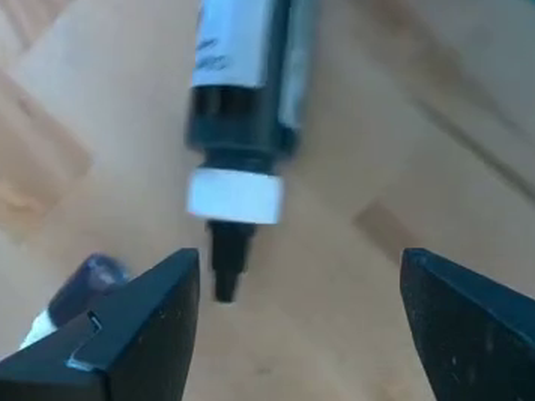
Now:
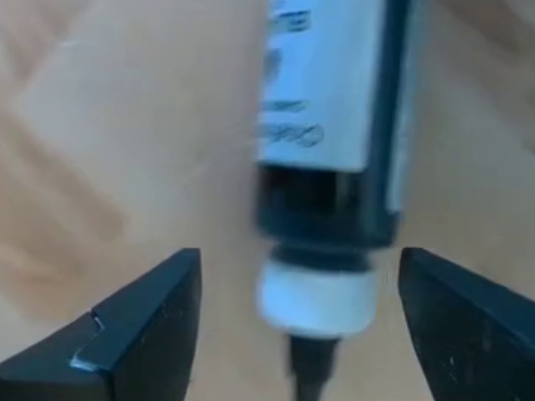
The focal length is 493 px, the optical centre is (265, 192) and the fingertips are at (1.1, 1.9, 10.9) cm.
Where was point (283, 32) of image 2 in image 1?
out of view
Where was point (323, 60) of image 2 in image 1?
[232, 10]
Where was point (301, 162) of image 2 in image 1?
[214, 81]
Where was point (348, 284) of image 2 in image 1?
[255, 180]
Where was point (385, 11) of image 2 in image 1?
out of view
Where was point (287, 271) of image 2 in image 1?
[207, 170]
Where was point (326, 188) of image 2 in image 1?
[232, 100]
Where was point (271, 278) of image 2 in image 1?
[196, 179]
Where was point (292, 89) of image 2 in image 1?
[210, 32]
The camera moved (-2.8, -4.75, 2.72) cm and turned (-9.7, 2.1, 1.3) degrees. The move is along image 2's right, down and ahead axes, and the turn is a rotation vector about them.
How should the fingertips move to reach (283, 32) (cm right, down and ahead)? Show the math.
Same point in image 1: out of view, so can't triangulate
Depth by eye: about 10.6 cm
Right of the camera = (x - centre x) * depth / focal length = (283 - 265) * 10.6 / 493 = 0.4 cm
Down from the camera = (y - centre y) * depth / focal length = (32 - 192) * 10.6 / 493 = -3.4 cm
Offset = (right, down, depth) - fingertips = (0.4, -3.4, 10.6) - (1.1, 1.9, 10.9) = (-0.7, -5.3, -0.3) cm
Between the fingers? no
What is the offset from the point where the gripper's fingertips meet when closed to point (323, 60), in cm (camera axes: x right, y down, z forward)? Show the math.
Same point in image 1: (232, 10)
Lens distortion: small
Corrected for the turn = (232, 10) rotated by (9.7, -2.1, -1.3) degrees = (205, -92)
Disparity in y = -92 - 60 = -152 px
Pixels from centre = -92 - 192 = -284 px
Depth = (focal length * move down - pixels from centre * move ahead) / disparity = (493 * (-4.75) - (-284) * 2.72) / (-152) = (-2341.75 - (-772.48)) / (-152) = -1569.27 / (-152) = 10.3 cm
Right of the camera = (x - centre x) * depth / focal length = (323 - 265) * 10.3 / 493 = 1.2 cm
Down from the camera = (y - centre y) * depth / focal length = (60 - 192) * 10.3 / 493 = -2.8 cm
Offset = (right, down, depth) - fingertips = (1.2, -2.8, 10.3) - (1.1, 1.9, 10.9) = (0.1, -4.7, -0.6) cm
Between the fingers? no
